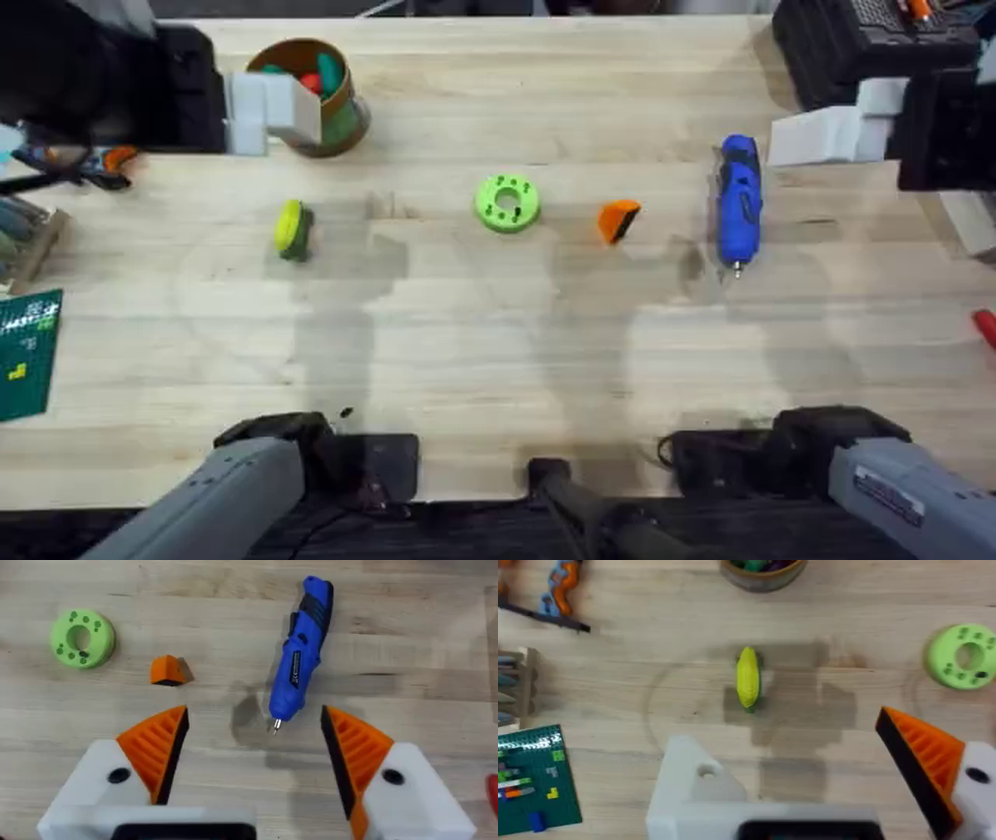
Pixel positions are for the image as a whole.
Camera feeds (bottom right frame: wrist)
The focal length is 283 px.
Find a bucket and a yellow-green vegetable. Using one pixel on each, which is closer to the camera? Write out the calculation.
Bucket: at (762, 575), depth ≈ 31.8 cm
Yellow-green vegetable: at (747, 676), depth ≈ 39.2 cm
Depths: 31.8 < 39.2
Closer: bucket
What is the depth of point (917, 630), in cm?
40.4
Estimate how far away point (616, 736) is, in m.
0.442
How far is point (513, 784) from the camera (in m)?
0.440
